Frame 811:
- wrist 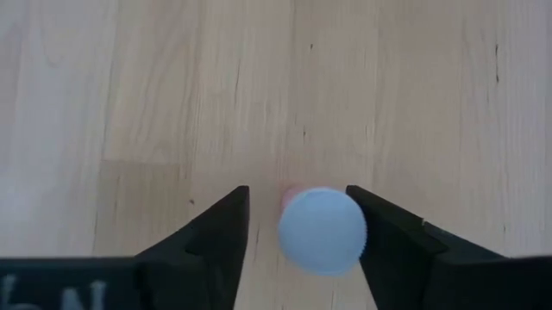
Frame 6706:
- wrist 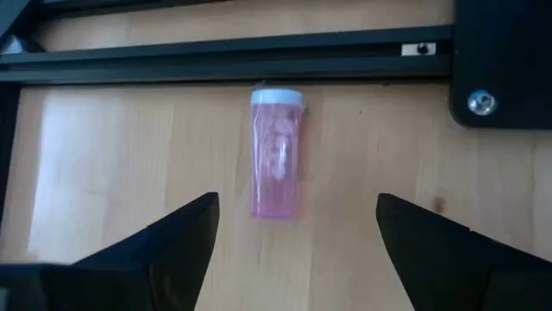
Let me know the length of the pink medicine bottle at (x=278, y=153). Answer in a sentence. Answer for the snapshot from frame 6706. It's 7 centimeters long.
